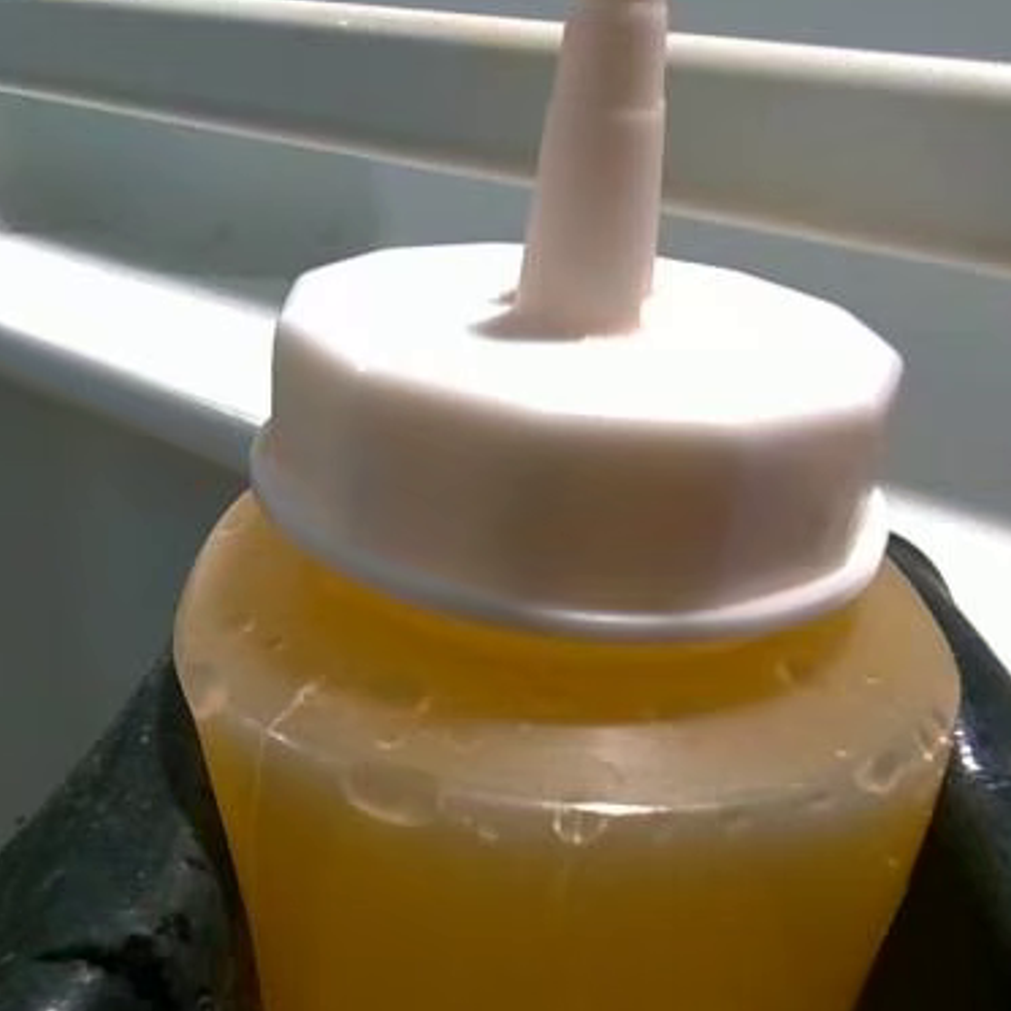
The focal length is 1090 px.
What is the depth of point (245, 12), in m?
0.13
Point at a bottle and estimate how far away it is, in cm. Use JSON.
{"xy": [573, 689], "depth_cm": 5.8}
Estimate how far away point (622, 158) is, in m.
0.06
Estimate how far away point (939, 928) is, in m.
0.06
